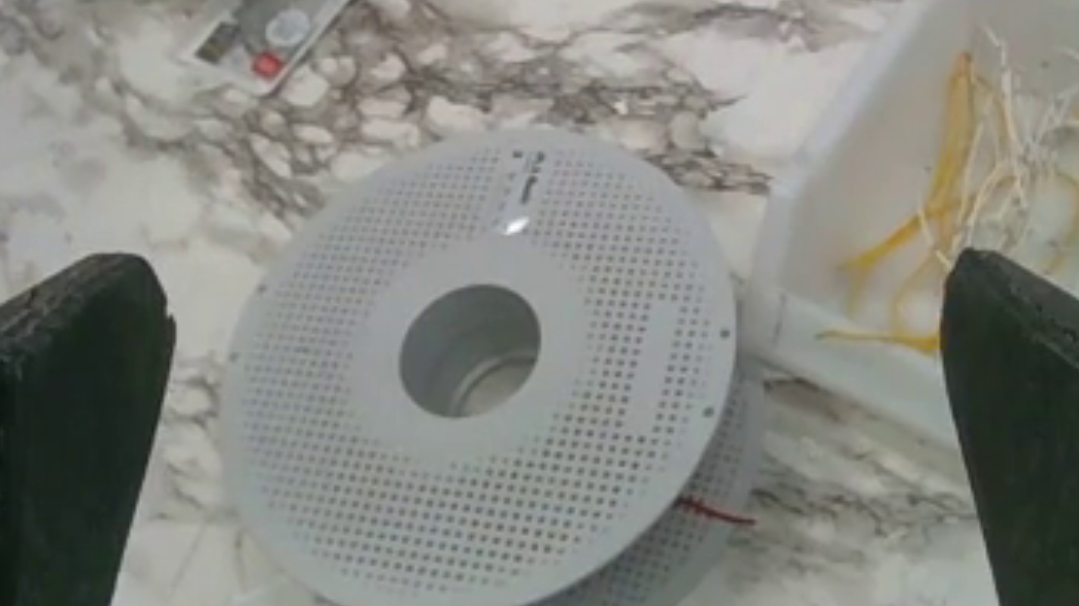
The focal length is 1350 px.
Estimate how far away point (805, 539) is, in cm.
48.5
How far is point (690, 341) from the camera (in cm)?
47.1
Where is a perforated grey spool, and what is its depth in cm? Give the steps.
Position in the image: (437, 502)
Edge pixels: (238, 508), (716, 247)
Span in the image = sqrt((716 - 238)^2 + (508 - 247)^2) = 545 px
Real span ≈ 19.5 cm
Depth = focal length * real span / span in the image = 1350 * 19.5 / 545 = 48.3 cm
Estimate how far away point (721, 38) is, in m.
0.64
